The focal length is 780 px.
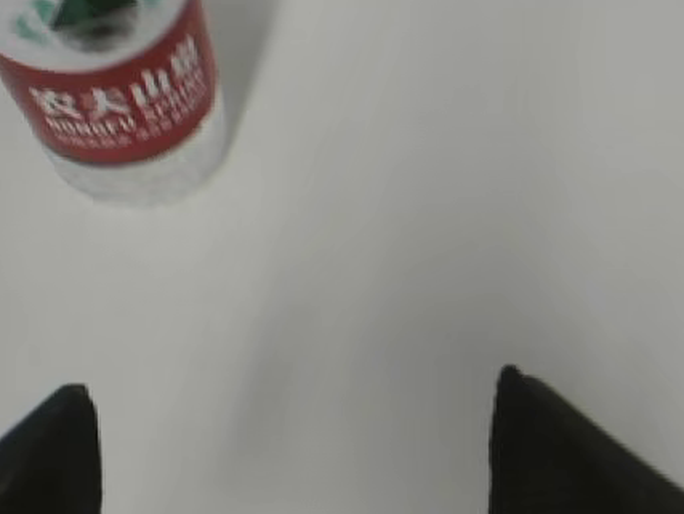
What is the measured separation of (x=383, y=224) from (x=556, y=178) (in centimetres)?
6.5

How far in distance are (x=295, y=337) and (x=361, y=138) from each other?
82 millimetres

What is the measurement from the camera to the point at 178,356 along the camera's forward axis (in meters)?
0.258

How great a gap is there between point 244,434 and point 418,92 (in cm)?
14.5

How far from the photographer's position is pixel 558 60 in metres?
0.309

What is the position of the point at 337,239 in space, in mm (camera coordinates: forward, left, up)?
(276, 2, 6)

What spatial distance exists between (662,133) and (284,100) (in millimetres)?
139

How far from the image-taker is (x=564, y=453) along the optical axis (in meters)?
0.098

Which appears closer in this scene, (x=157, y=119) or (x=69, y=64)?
(x=69, y=64)

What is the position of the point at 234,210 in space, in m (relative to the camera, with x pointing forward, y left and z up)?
(0.281, 0.039, 0.017)

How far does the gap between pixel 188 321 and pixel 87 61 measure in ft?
0.318

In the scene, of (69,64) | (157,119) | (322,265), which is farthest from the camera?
(322,265)

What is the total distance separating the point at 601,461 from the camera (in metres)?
0.093

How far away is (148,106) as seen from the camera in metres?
0.227

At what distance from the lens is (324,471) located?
0.797 ft

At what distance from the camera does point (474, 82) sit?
305 millimetres

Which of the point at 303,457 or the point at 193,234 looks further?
the point at 193,234

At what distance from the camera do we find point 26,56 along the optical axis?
192mm

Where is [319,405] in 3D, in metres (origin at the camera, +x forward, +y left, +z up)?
(0.251, 0.007, -0.048)

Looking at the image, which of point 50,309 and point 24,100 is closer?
point 24,100

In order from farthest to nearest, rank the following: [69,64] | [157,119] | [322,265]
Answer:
[322,265] → [157,119] → [69,64]

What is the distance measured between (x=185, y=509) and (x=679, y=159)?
8.23 inches

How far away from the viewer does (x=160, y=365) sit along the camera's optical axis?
256 millimetres
